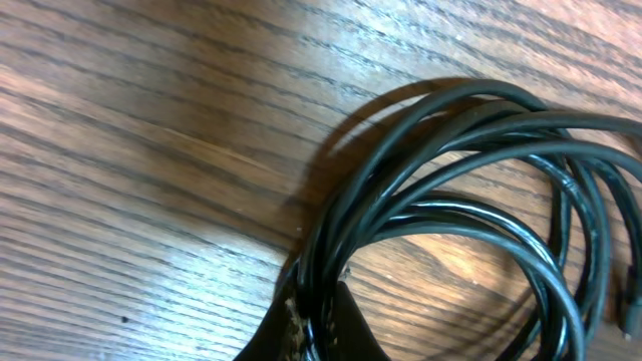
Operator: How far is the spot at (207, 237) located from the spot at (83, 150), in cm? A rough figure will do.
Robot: around 4cm
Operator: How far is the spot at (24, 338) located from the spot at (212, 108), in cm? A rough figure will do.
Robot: around 9cm
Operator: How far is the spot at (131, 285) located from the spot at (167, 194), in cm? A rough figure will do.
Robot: around 3cm
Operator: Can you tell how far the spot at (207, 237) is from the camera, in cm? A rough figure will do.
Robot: around 10cm
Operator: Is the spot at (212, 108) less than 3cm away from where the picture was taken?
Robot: nope
